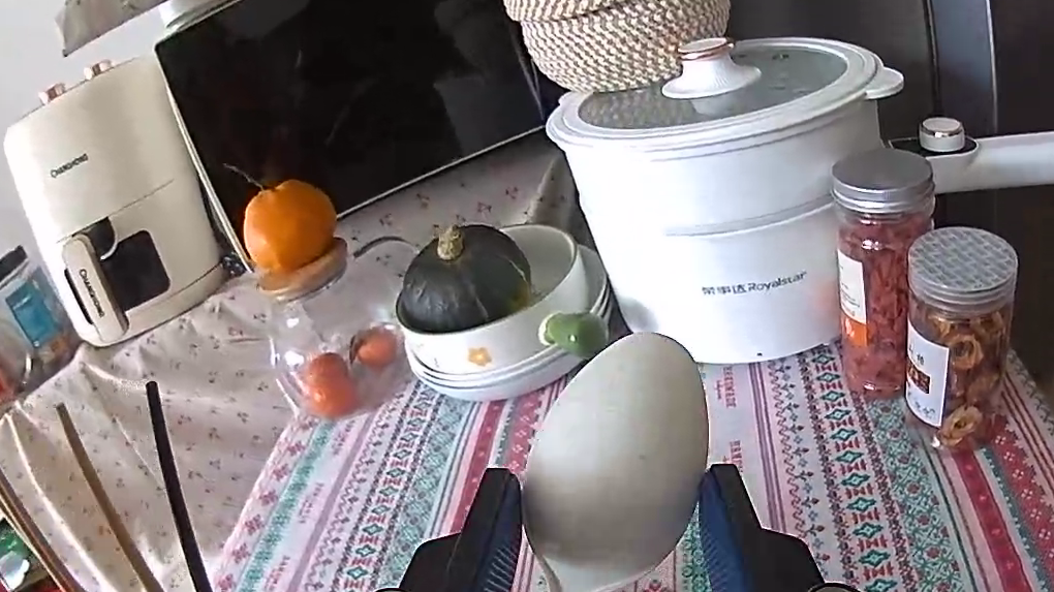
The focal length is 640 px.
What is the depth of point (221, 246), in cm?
62.3
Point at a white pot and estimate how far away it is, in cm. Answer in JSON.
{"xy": [704, 172], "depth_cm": 33.9}
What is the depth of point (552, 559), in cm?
11.5
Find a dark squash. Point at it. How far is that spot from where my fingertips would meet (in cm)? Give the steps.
Where the fingertips would meet: pixel (619, 497), depth ≈ 12.9 cm
Dark squash: pixel (468, 279), depth ≈ 44.2 cm
Forward = object depth - fingertip depth = 44.2 - 12.9 = 31.3 cm
Right of the fingertips ≈ -10.4 cm
Down from the fingertips ≈ -6.7 cm
Total distance = √(forward² + right² + down²) = √(31.3² + (-10.4)² + (-6.7)²) = 33.7 cm
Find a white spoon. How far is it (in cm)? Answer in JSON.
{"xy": [618, 456], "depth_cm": 11.7}
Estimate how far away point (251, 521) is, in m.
0.415
